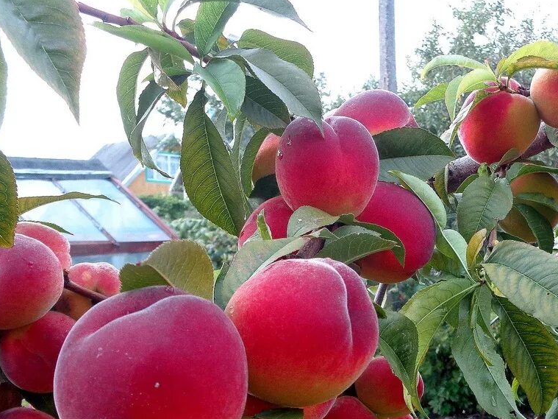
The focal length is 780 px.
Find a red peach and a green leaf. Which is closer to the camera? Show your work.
Red peach: pixel (327, 165), depth ≈ 43.4 cm
Green leaf: pixel (211, 170), depth ≈ 48.6 cm
Compare the depths: 43.4 < 48.6
Closer to the camera: red peach
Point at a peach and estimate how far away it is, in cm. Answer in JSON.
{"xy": [151, 383], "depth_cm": 30.2}
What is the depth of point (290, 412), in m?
0.36
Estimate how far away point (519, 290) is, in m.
0.43
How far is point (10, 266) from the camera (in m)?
0.44
